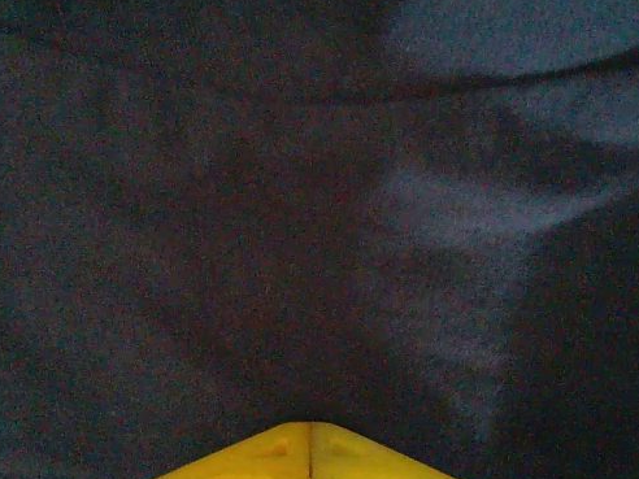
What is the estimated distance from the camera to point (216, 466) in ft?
0.23

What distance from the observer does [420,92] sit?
3.26 inches

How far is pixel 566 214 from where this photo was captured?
0.274 feet

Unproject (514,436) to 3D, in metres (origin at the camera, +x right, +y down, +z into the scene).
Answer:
(0.034, 0.035, 0.089)

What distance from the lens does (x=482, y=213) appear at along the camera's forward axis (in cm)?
8.6

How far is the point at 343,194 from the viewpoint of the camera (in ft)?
0.27

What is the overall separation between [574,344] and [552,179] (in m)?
0.03

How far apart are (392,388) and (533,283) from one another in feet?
0.10

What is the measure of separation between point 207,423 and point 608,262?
0.239 feet

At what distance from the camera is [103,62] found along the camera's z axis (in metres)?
0.08

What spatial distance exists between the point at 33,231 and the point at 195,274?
0.03m

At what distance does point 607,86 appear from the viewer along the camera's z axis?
8.2 centimetres

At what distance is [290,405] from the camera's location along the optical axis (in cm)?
8.9

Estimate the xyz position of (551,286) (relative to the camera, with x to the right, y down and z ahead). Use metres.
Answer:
(0.037, 0.008, 0.083)

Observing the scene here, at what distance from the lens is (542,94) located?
83 mm

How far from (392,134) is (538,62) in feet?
0.08

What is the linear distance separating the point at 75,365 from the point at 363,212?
0.06 metres

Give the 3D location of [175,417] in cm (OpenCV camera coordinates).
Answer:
(-2.6, 3.2, 8.9)
